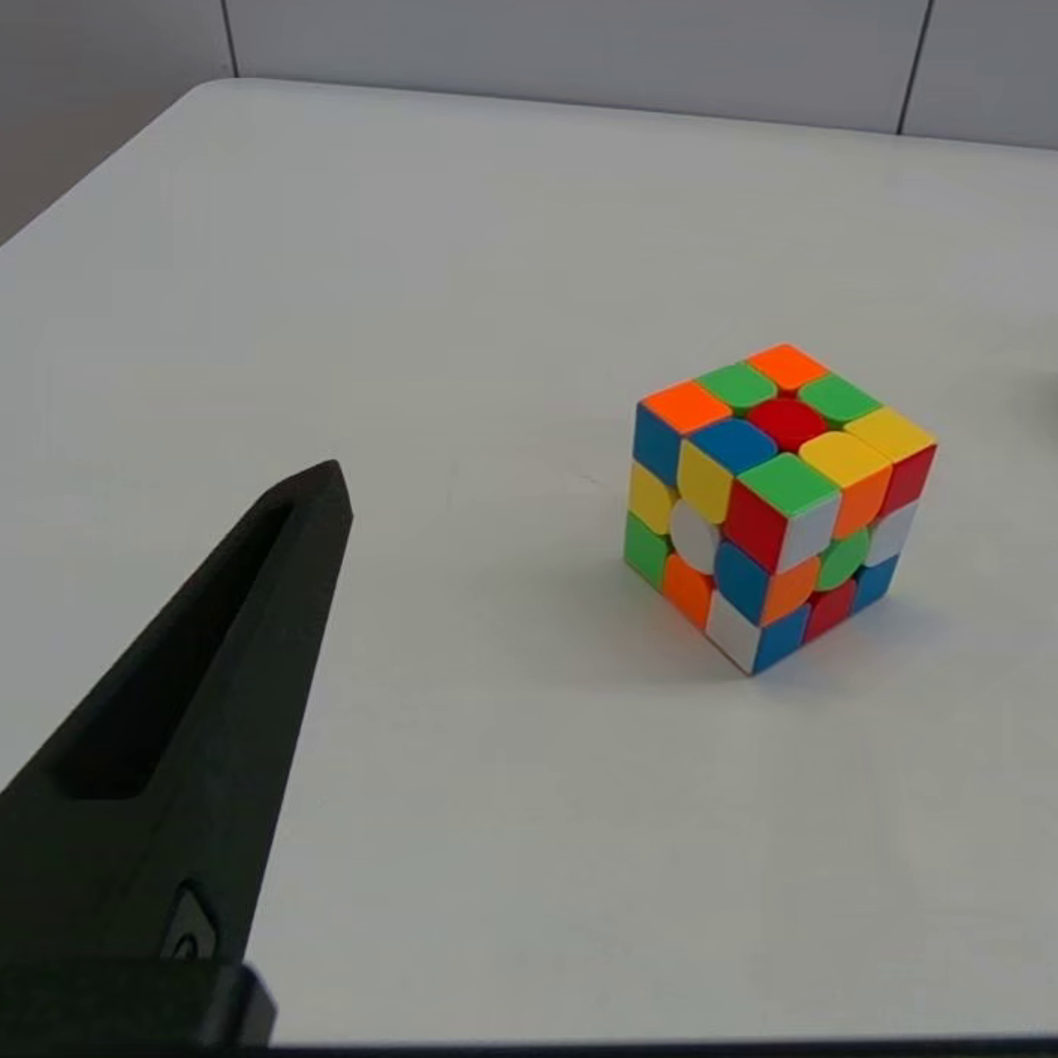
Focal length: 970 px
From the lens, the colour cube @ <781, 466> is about 23.7 cm away.
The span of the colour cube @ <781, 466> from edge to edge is 8.7 cm.
